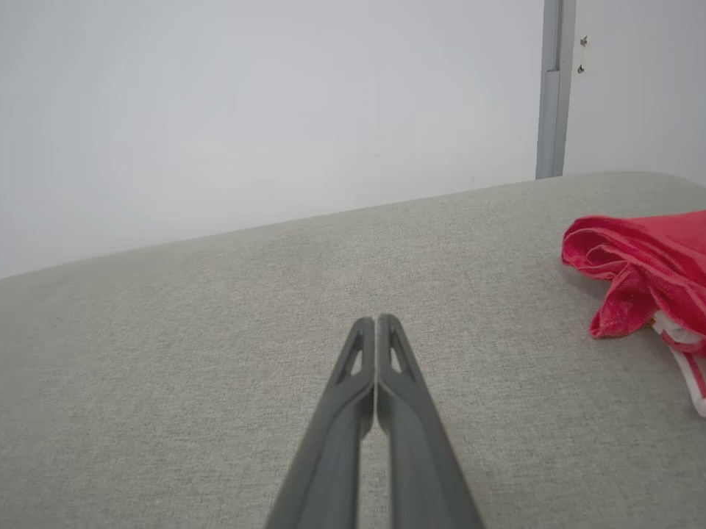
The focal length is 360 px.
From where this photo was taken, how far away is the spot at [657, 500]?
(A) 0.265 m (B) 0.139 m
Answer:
(B) 0.139 m
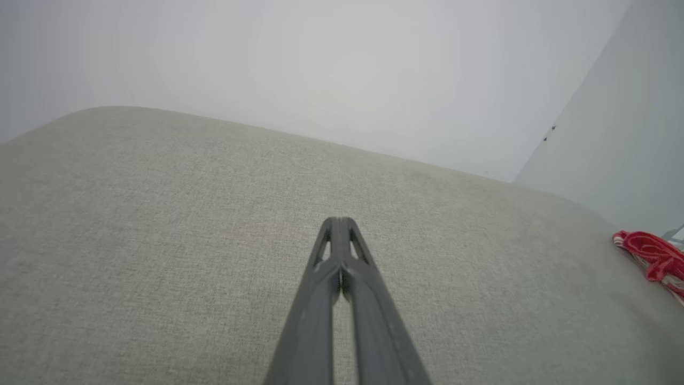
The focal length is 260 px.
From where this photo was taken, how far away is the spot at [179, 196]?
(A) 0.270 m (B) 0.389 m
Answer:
(A) 0.270 m
